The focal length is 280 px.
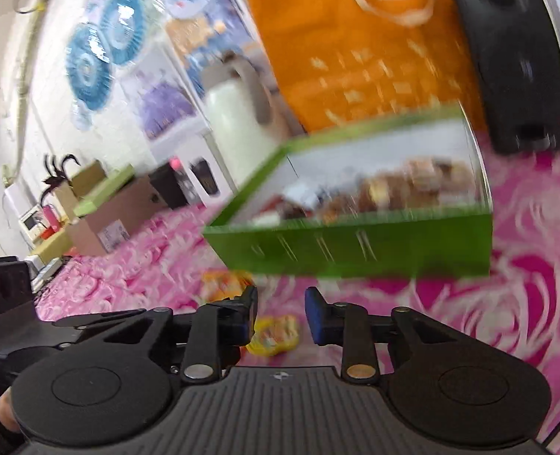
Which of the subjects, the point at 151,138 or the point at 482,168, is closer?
the point at 482,168

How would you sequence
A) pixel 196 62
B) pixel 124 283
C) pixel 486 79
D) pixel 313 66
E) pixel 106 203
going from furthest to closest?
pixel 106 203, pixel 196 62, pixel 124 283, pixel 313 66, pixel 486 79

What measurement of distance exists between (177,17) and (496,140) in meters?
0.62

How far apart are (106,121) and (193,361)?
923mm

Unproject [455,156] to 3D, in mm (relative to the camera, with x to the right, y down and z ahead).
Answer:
(229, -93, 302)

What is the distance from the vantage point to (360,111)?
1.196 feet

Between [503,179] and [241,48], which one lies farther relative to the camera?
[241,48]

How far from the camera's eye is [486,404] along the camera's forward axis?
3.7 centimetres

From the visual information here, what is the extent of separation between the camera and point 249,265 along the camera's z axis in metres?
0.30

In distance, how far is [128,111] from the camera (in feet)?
2.13

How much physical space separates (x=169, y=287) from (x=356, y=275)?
257 mm

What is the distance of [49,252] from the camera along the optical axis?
3.360 ft

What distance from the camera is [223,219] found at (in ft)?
1.09

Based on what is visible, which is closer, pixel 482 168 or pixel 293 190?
pixel 482 168

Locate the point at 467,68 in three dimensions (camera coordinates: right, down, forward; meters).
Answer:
(0.273, -0.231, 0.284)

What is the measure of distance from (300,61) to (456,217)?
0.32 meters

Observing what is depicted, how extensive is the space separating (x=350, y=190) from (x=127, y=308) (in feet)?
1.15

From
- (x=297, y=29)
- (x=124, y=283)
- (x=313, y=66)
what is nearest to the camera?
(x=297, y=29)

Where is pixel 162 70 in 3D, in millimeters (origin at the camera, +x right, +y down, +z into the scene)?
(-277, -367, 533)

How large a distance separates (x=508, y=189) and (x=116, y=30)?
0.88 m

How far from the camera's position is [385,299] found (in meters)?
0.20

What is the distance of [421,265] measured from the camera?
0.19 metres

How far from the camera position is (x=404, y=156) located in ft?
1.13
